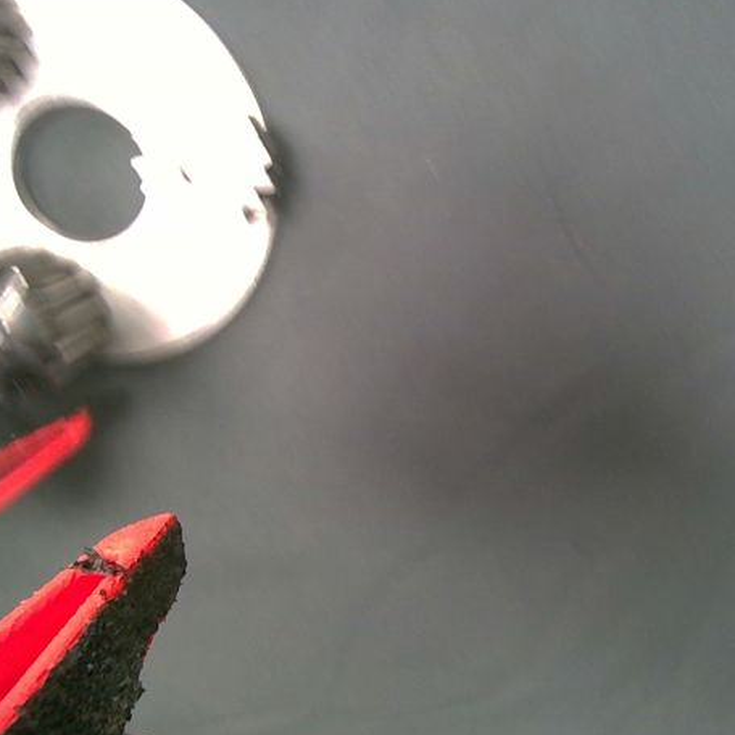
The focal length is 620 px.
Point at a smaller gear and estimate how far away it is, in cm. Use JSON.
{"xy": [18, 321], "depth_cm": 20.0}
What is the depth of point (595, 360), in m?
0.255
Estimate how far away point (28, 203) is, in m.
0.220
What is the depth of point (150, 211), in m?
0.218
